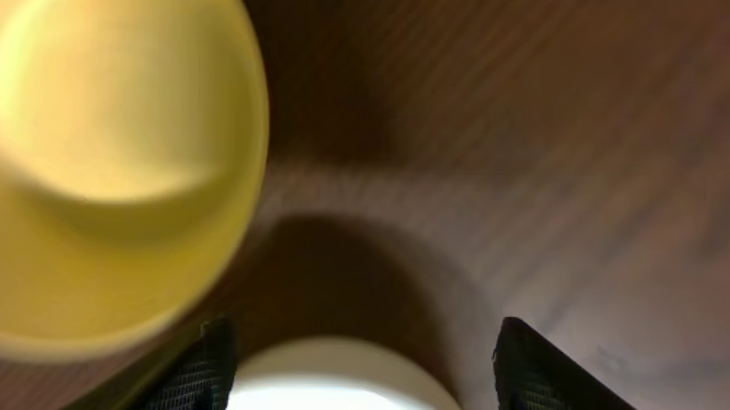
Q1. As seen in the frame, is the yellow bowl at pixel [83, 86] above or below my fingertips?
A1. Above.

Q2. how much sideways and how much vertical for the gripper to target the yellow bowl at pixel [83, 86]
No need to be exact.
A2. Left by 9 cm, up by 4 cm.

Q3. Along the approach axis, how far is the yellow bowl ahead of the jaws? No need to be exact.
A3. 8 cm.

